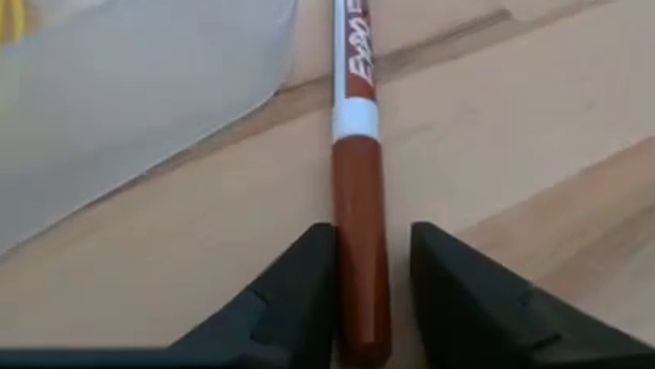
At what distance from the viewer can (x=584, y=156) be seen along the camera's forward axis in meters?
0.125

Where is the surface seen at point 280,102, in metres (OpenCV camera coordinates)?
(-0.012, -0.021, 0.129)

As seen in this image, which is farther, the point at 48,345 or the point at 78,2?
the point at 78,2

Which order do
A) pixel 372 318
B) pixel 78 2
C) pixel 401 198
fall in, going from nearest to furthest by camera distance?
pixel 372 318, pixel 401 198, pixel 78 2

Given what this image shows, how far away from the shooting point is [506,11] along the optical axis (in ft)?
0.483

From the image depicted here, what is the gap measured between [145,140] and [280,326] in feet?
0.244

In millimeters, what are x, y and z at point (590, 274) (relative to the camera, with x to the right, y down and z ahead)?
(57, 19, 111)

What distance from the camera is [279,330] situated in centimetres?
6.4

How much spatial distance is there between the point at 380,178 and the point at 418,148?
0.060 ft

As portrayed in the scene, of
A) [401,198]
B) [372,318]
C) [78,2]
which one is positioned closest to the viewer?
[372,318]

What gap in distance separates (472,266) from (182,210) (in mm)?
65

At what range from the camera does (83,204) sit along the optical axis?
0.376 ft

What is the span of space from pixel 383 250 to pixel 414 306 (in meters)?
0.013

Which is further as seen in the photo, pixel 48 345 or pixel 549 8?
pixel 549 8

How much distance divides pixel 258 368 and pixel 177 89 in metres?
0.097

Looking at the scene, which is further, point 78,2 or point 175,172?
point 78,2

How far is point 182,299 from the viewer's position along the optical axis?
106 millimetres

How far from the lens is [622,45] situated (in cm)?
14.3

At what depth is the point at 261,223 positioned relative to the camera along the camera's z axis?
11.4 centimetres

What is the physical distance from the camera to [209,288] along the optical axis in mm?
107

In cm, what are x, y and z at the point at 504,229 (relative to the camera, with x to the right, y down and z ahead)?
(4.0, 1.0, 11.5)

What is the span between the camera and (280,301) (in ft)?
0.236

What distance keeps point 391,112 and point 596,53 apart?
0.063 metres
